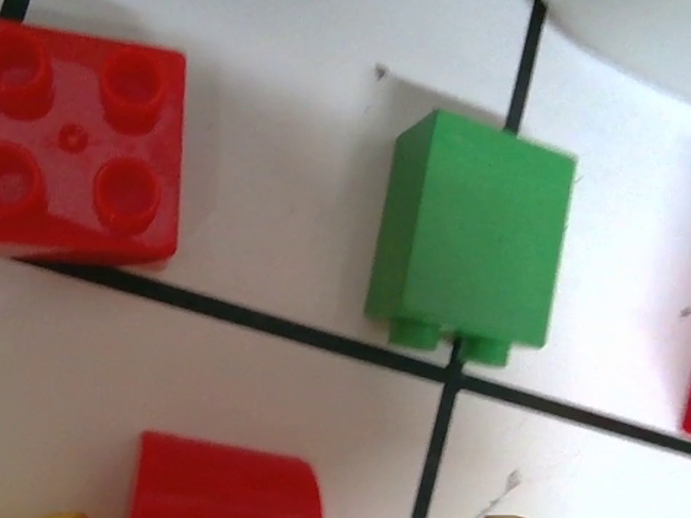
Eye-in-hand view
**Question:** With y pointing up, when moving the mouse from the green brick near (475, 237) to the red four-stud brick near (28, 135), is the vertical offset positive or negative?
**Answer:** positive

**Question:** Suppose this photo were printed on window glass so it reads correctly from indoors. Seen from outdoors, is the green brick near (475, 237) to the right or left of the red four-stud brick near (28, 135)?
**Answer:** left

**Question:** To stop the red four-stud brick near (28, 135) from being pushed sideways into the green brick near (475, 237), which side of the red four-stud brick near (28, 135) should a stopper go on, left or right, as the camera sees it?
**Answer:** right

